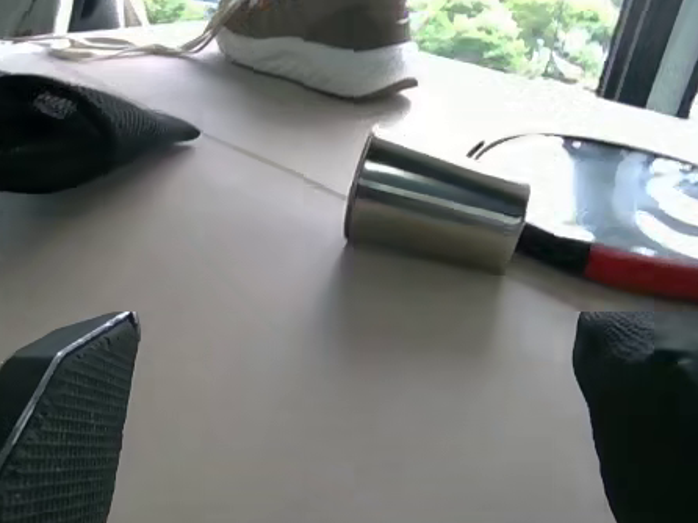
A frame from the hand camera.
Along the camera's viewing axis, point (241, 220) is 315 mm out.
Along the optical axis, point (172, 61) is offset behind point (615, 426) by 504 mm.
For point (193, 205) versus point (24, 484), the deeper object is point (193, 205).
